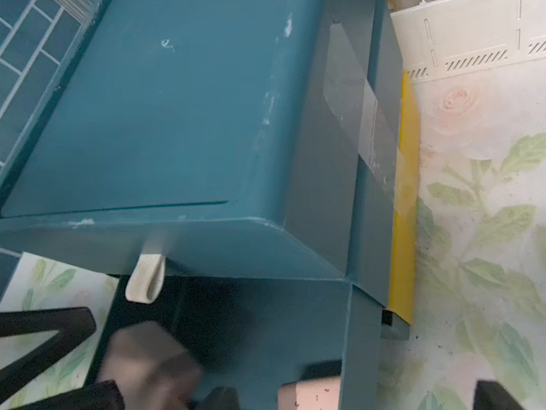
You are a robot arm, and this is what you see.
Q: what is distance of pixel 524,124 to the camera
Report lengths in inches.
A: I'd estimate 11.6 in.
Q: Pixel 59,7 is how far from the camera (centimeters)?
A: Around 79.9 cm.
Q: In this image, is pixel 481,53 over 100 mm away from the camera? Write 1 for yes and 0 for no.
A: 1
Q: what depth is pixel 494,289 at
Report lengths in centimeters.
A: About 26.1 cm from the camera.
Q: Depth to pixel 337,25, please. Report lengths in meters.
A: It's roughly 0.171 m from the lens.
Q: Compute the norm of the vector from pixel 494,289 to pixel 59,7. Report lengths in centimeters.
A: They're about 91.1 cm apart.
